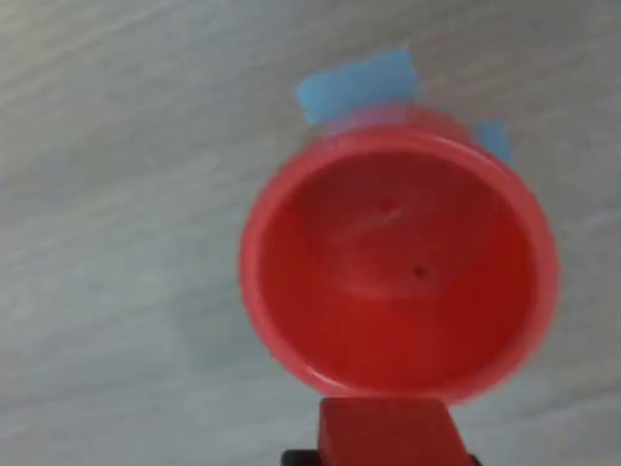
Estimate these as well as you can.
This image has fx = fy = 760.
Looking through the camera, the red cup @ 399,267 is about 12 in away.
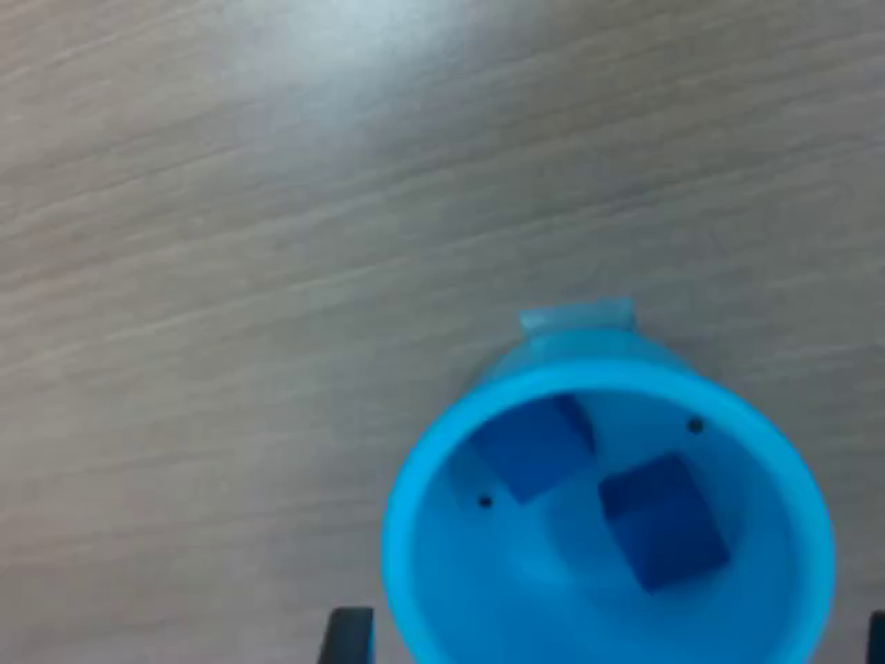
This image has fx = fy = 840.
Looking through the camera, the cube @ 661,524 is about 9 in away.
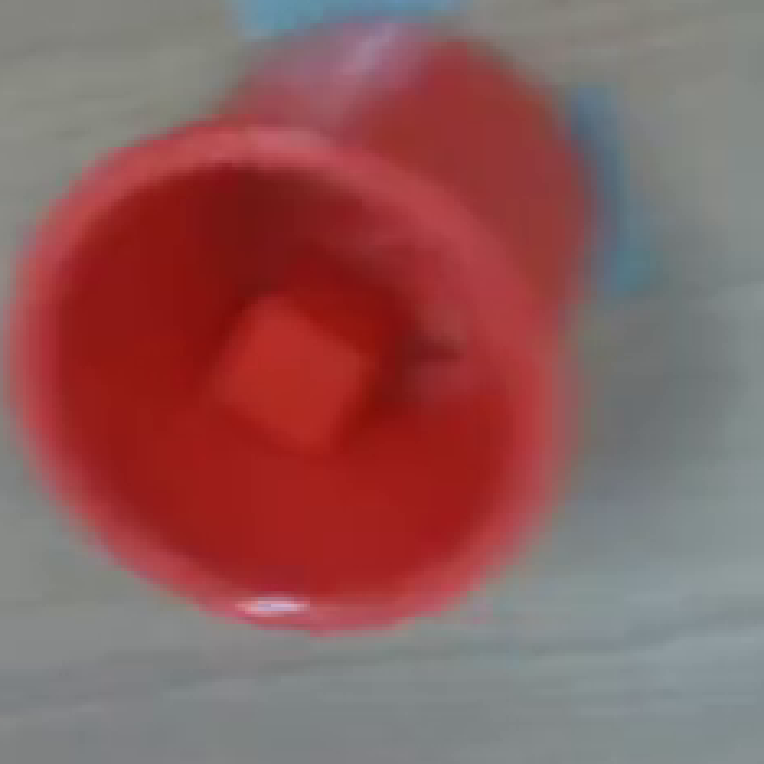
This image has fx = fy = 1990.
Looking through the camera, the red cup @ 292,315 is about 15 in away.
